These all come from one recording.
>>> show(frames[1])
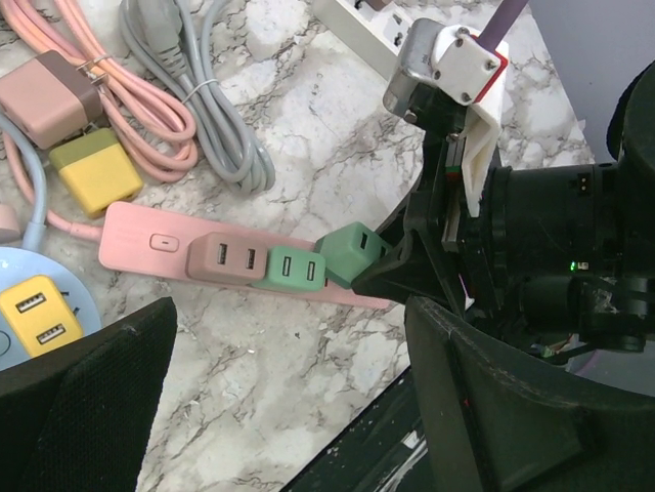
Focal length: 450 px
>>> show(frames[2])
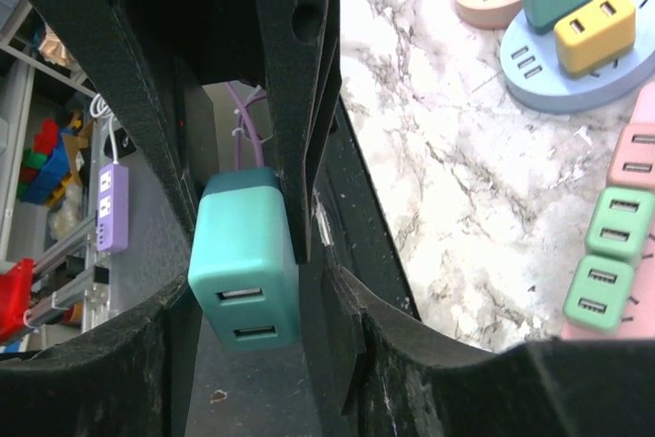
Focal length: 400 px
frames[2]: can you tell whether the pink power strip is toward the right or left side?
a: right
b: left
a
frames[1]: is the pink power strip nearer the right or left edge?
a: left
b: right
a
